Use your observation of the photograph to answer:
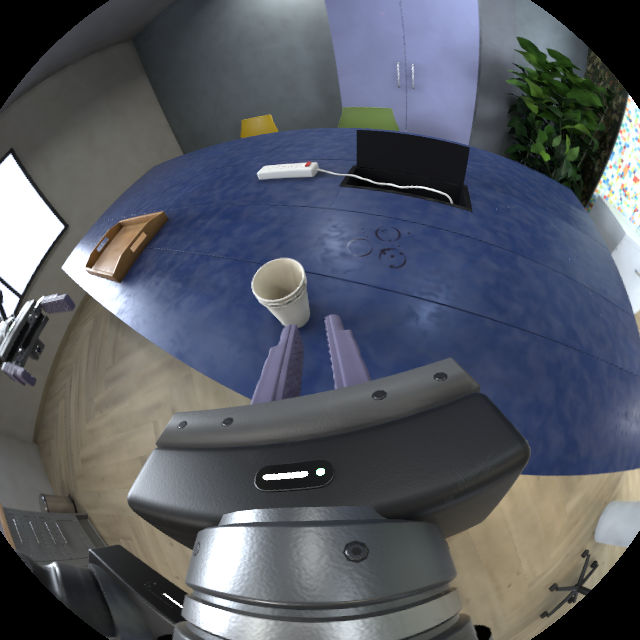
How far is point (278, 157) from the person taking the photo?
787 millimetres

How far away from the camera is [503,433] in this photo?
37 millimetres

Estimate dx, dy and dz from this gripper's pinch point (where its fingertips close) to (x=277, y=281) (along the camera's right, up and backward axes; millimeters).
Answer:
(-63, 72, -174)

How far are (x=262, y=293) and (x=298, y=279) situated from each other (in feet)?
0.195

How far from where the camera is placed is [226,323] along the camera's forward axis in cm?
41.5

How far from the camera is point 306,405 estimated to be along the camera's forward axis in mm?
69

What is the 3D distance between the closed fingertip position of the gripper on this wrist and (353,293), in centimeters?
23.5

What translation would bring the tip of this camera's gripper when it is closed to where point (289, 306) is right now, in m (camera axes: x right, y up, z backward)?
(-0.037, 0.029, -0.128)

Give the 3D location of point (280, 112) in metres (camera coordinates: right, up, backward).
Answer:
(-0.429, 2.254, -1.766)

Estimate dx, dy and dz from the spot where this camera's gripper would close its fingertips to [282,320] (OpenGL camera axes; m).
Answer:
(-0.054, 0.010, -0.172)

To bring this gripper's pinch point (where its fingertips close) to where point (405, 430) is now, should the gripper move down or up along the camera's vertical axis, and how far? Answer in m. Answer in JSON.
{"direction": "down", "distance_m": 0.016}

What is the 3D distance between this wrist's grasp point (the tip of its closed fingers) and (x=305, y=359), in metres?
0.181

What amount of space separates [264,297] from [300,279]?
0.061 metres

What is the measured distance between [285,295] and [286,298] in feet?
0.327

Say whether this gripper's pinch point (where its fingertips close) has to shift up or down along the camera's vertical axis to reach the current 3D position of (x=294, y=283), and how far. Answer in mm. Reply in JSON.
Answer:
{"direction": "up", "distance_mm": 70}

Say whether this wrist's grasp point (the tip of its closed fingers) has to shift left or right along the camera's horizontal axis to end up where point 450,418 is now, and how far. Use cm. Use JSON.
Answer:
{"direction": "right", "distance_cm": 3.7}

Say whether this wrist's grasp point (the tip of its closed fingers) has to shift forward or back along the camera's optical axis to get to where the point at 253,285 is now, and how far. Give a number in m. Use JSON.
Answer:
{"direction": "forward", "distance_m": 0.126}

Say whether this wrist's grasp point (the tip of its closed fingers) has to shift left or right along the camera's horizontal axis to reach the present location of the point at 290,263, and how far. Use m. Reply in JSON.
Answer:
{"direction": "left", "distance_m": 0.039}

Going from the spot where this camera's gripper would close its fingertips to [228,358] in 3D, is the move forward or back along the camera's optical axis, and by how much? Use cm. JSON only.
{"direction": "forward", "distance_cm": 19.3}

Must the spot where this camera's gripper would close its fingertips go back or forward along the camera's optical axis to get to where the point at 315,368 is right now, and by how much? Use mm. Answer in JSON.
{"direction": "forward", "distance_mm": 164}
